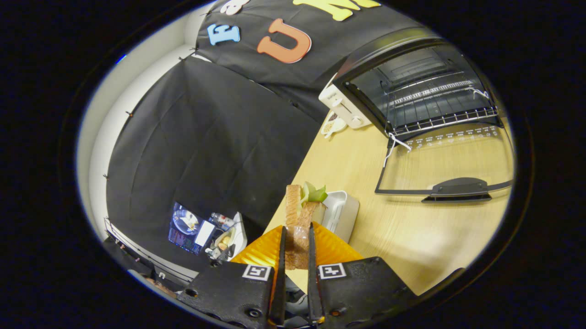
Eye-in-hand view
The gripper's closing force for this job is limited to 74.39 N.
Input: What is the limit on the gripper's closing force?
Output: 74.39 N
Input: Calculate the distance from the point at (190, 229) to the wooden table at (411, 233). In centimeters, please. Roughly is fine.
Output: 98 centimeters.
Input: Please tell me the depth of the point at (333, 124) as seen from the camera. In centimeters, please. Roughly is fine.
Output: 53 centimeters.
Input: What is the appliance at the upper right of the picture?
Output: A toaster oven
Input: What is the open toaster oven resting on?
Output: The toaster oven is on the light wooden table.
Input: How far is the spot at pixel (205, 81) from where the picture was taken (centimeters)? Roughly is fine.
Output: 69 centimeters.
Input: how far away is the point at (190, 229) from the camera in this shot
In centimeters, please. Roughly is fine.
Output: 65 centimeters.
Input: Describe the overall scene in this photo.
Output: A gripper with black fingers reaches over a light wooden table, holding something brown with green on it. An open toaster oven sits on the table, and black cloth with colourful letters hangs behind it.
